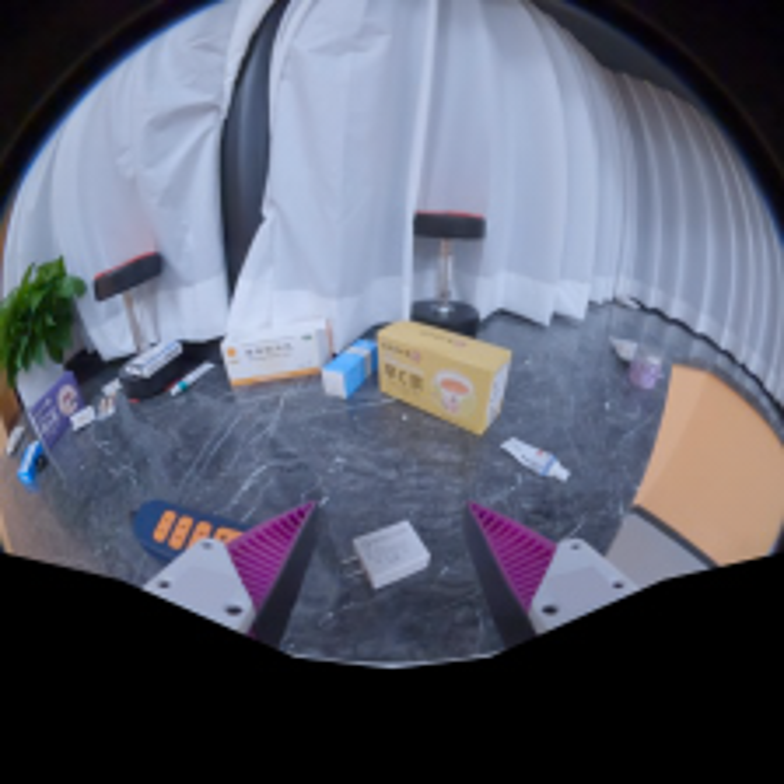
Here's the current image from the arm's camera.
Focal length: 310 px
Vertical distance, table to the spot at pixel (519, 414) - 0.0 centimetres
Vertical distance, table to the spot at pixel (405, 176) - 33.9 centimetres
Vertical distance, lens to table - 25.9 centimetres
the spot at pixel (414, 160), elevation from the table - 37.0 centimetres
